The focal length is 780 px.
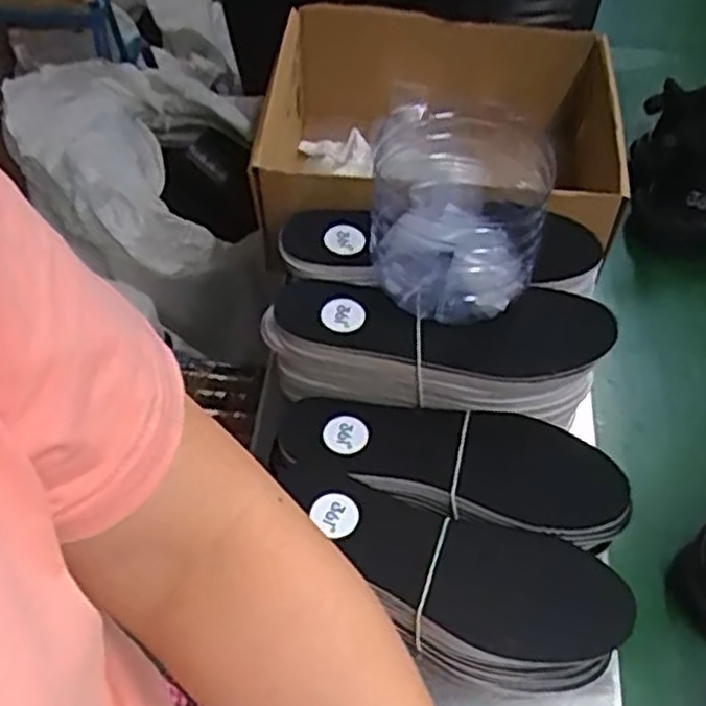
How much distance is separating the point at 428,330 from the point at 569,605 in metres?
0.18

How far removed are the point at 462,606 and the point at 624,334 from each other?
1.033ft

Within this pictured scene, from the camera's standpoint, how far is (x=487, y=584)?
16.19 inches

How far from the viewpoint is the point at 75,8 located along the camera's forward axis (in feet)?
4.39

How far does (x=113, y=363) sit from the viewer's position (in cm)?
23.4

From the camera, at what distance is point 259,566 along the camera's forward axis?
0.880 feet

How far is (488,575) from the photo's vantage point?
0.41m

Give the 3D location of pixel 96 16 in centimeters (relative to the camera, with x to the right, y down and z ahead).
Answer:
(-39.7, -52.2, 133.0)

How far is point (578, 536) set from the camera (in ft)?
1.40

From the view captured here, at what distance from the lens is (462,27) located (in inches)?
26.21

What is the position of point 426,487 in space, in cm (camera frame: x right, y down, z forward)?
(4.4, 8.0, 45.5)

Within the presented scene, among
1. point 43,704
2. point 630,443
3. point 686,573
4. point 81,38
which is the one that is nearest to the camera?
point 43,704

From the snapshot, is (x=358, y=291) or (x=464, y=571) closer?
(x=464, y=571)

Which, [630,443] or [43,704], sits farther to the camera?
[630,443]

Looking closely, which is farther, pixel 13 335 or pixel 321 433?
pixel 321 433

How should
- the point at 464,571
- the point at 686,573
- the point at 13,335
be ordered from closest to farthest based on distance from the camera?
the point at 13,335 < the point at 464,571 < the point at 686,573

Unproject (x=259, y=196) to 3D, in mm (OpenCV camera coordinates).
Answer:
(-64, -107, 570)

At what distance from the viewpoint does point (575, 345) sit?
472 millimetres

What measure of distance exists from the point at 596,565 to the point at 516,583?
46 millimetres

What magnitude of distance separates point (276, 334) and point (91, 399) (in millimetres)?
273

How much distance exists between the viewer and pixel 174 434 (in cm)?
25.7

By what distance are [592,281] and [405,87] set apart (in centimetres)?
27.1

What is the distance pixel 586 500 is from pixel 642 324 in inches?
9.90
